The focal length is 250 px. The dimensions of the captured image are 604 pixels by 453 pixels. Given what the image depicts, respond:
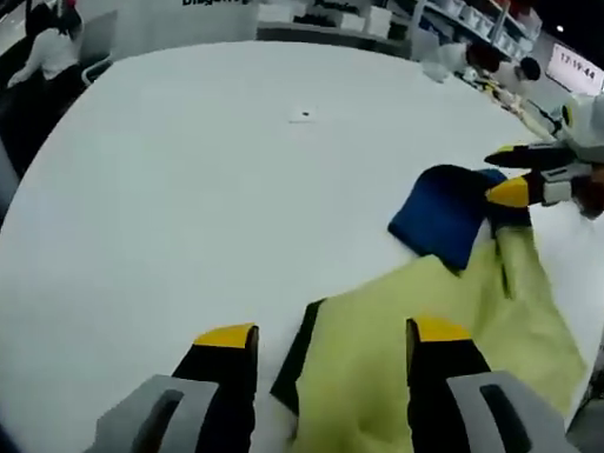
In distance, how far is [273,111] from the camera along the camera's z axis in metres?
0.341

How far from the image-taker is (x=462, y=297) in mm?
175

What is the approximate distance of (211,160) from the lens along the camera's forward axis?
0.255 metres

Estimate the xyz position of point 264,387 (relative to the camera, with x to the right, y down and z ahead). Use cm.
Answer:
(-2.6, 10.2, 13.3)

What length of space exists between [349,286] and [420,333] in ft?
0.329

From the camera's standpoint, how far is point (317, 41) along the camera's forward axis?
200.8cm

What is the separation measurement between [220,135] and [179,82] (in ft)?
0.792

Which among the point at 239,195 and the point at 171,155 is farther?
the point at 171,155

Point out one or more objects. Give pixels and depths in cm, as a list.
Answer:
- dark strip (294,344): 14.7 cm
- pale yellow cloth (510,344): 14.6 cm
- white table (179,188): 22.3 cm
- folded blue garment (444,212): 24.3 cm

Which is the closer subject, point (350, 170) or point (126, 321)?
point (126, 321)

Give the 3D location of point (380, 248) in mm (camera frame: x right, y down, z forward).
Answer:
(69, 20, 211)

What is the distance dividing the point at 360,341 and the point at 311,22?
2178 millimetres

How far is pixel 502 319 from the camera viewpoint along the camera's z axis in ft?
0.532

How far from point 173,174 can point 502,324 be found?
35.3cm

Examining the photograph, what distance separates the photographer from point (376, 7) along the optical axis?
151.5cm

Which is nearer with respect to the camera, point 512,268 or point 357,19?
point 512,268

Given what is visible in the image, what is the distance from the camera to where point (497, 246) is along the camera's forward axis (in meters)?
0.221

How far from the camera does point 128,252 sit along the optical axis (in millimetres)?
173
